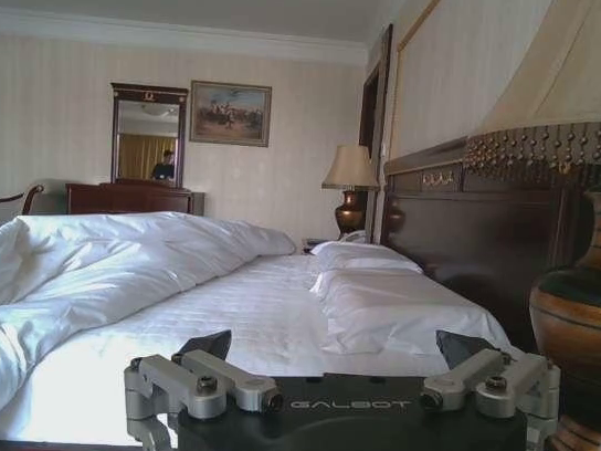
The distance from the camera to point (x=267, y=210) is 15 feet.
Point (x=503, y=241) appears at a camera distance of 4 feet.
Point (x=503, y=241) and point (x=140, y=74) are 14 feet apart.
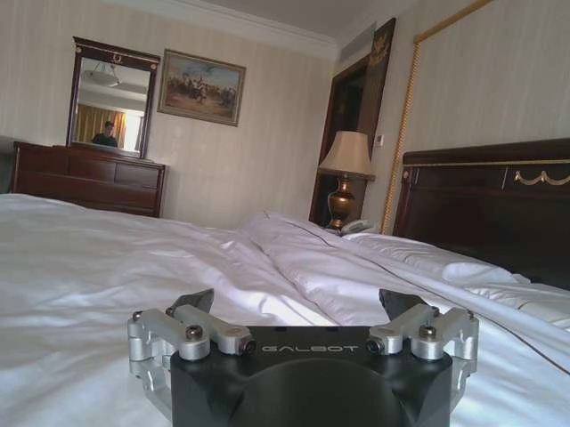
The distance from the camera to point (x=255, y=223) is 5 feet.
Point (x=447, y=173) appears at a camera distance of 6 feet.
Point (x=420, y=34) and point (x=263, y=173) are 7 feet apart.
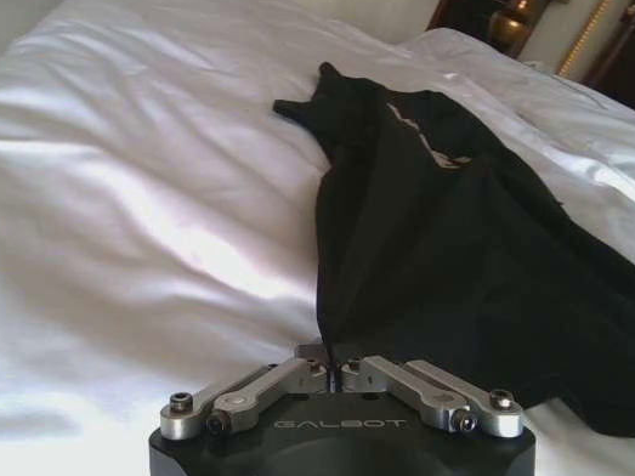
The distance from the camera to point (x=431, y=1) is 12 feet.
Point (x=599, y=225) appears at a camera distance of 2 feet.
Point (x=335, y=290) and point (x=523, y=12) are 9 feet apart.
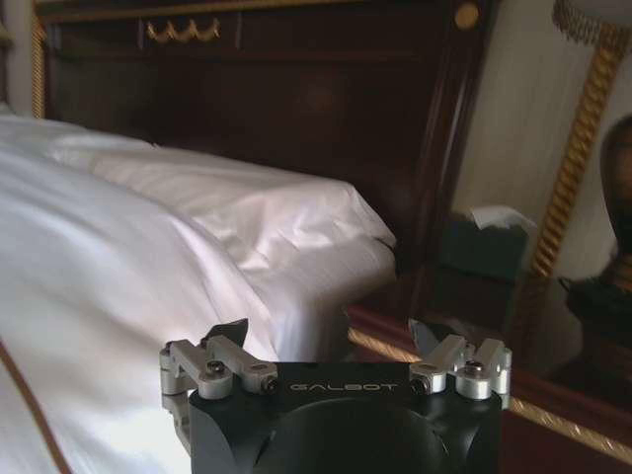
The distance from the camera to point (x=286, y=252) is 2 feet.
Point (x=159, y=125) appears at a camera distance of 4 feet.
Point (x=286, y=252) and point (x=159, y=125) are 3 feet apart.
